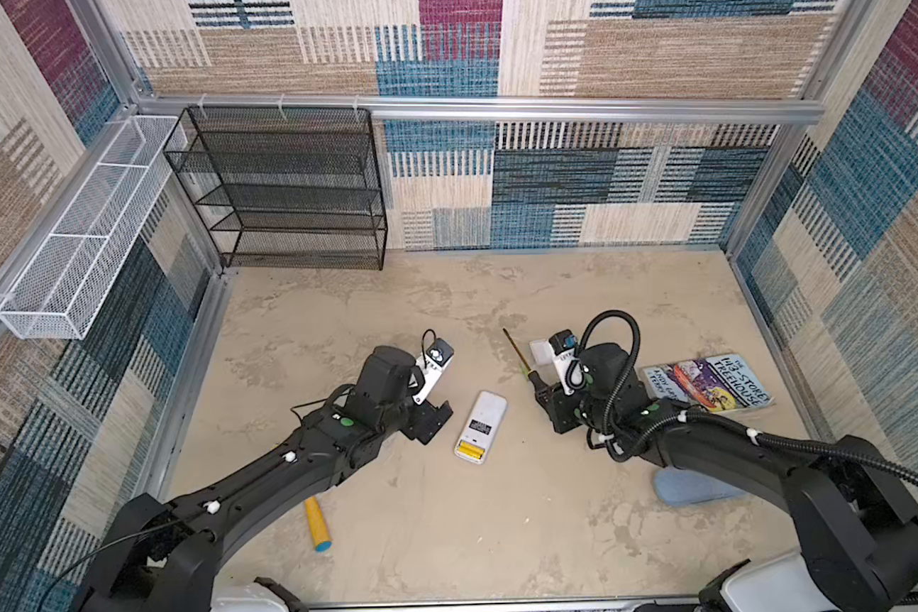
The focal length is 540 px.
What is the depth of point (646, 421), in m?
0.661
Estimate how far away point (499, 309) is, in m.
1.134
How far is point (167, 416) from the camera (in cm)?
103.5
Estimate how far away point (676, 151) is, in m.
1.087
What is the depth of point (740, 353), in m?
1.043
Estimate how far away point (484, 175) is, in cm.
112.9
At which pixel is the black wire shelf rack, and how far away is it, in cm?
(272, 187), 113.0 cm
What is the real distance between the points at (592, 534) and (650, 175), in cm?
72.4
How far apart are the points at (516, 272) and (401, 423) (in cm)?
56.6
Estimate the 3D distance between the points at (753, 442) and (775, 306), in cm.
70.7
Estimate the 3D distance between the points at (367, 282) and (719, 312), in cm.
76.0
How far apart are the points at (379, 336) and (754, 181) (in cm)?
85.1
